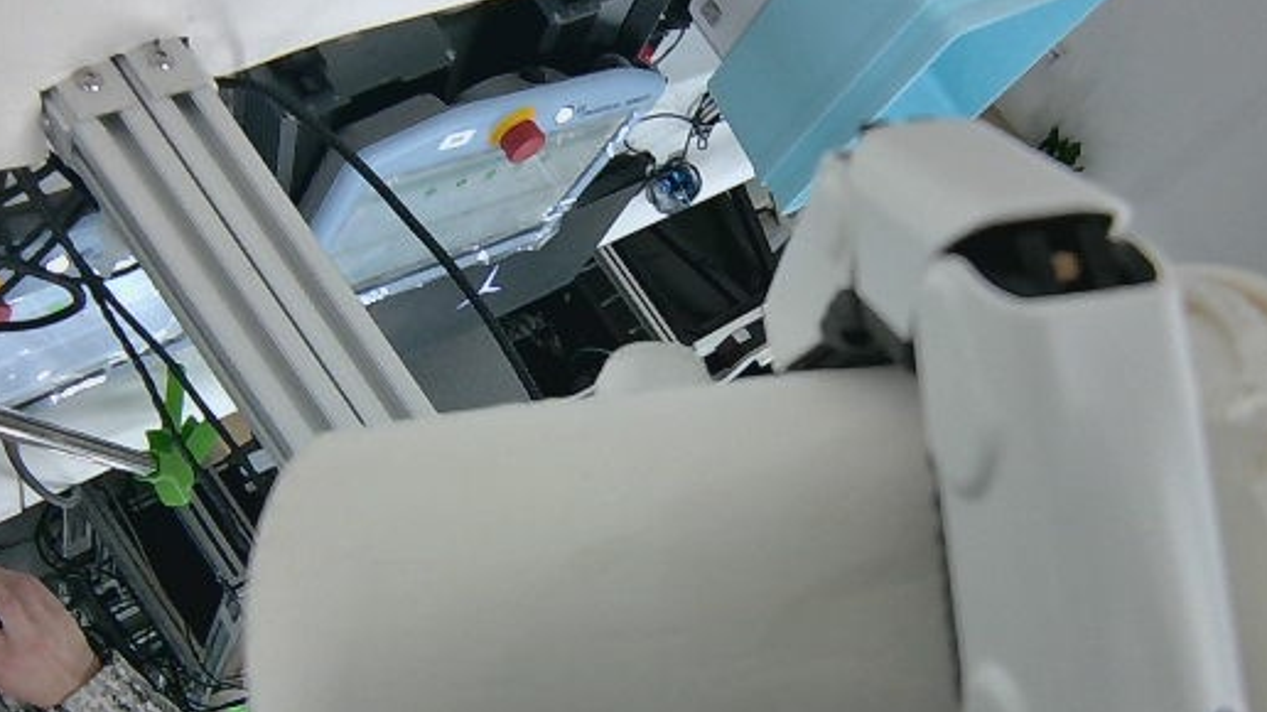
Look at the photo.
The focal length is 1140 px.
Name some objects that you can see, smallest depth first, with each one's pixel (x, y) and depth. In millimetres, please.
metal rod: [148, 128], 488 mm
red emergency stop button: [521, 141], 715 mm

